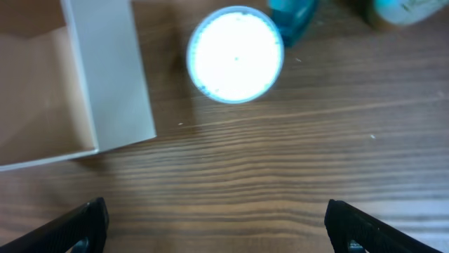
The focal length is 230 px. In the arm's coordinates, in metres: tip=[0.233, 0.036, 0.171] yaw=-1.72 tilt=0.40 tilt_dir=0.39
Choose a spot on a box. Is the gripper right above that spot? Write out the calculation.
Box: at (75, 109)
Where the gripper would land: (256, 142)
Offset right in the picture ≈ -0.265 m
Offset up in the picture ≈ 0.037 m
Picture right, in the arm's axes = (cos(yaw), sin(yaw)) = (cos(-1.72), sin(-1.72)) = (-0.149, -0.989)
Picture up, in the arm's axes = (-sin(yaw), cos(yaw)) = (0.989, -0.149)
Move = offset right × picture right + offset up × picture up = -0.265 × (-0.149, -0.989) + 0.037 × (0.989, -0.149) = (0.076, 0.257) m
New position = tip + move = (0.233, 0.036) + (0.076, 0.257) = (0.309, 0.293) m
Distance to move = √(0.076² + 0.257²) = 0.268 m
Lined up (within 0.02 m)? 0.268 ≥ 0.02, so no
